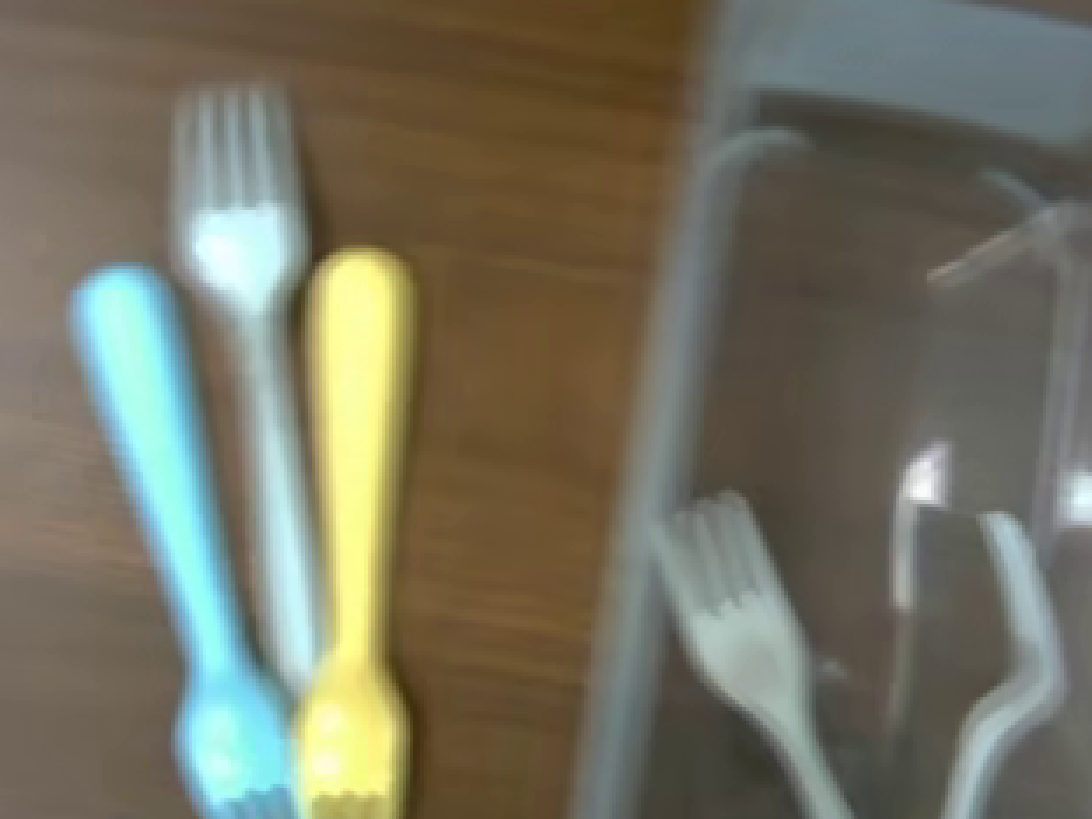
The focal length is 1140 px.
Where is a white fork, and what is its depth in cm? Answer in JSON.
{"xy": [236, 208], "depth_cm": 29.0}
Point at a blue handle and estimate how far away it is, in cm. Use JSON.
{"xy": [138, 362], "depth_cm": 28.5}
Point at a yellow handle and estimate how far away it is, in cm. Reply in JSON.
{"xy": [362, 285], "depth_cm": 28.8}
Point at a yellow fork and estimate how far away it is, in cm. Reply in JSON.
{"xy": [355, 729], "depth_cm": 28.4}
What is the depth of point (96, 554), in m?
0.289
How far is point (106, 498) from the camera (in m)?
0.289
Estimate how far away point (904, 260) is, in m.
0.307
